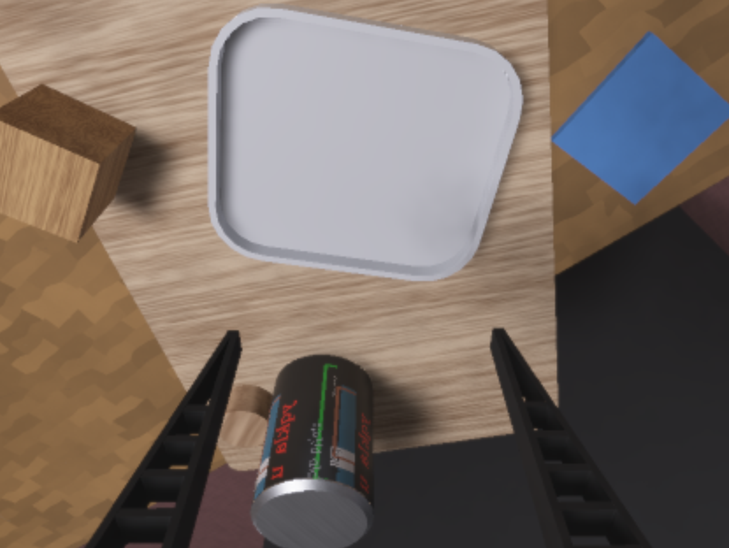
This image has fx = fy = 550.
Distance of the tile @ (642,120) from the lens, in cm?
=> 29.6 centimetres
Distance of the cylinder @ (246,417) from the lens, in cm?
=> 40.2 centimetres
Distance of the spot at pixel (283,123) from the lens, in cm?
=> 29.8 centimetres
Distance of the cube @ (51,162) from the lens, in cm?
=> 26.2 centimetres
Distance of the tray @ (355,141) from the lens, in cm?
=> 30.3 centimetres
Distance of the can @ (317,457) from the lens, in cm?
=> 32.3 centimetres
